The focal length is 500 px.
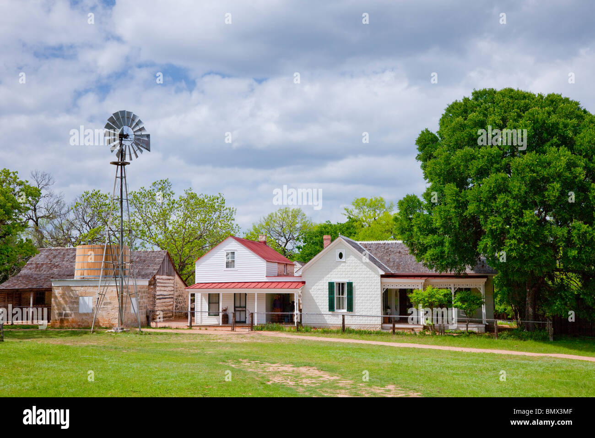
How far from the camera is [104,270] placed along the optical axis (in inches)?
1113

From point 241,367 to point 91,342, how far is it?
1000 centimetres

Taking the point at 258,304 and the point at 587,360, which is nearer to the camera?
the point at 587,360

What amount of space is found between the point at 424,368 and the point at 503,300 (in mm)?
14282

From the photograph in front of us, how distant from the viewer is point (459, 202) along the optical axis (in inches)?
898

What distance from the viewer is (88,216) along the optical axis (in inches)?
1988

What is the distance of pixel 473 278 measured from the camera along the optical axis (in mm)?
29453

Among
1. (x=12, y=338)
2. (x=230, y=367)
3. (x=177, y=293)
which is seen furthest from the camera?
(x=177, y=293)

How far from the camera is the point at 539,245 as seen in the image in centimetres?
2058

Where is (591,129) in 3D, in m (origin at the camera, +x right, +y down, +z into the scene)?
(13.06, -3.95, 22.06)

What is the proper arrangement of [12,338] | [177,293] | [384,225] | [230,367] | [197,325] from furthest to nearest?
1. [384,225]
2. [177,293]
3. [197,325]
4. [12,338]
5. [230,367]

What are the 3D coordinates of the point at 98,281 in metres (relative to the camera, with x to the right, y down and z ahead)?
(-11.56, 3.66, 28.88)

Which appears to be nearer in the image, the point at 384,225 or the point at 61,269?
the point at 61,269

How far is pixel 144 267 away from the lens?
34.0 metres

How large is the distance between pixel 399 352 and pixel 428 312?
31.7 ft

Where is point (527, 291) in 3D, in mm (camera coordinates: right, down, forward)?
(11466, 3601, 24812)

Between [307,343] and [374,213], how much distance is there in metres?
47.0

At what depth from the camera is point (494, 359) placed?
55.8 feet

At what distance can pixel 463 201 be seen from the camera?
22.7 metres

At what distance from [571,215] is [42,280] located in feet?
103

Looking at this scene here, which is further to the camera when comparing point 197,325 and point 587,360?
point 197,325

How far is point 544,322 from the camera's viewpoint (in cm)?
2380

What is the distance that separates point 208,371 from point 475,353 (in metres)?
10.9
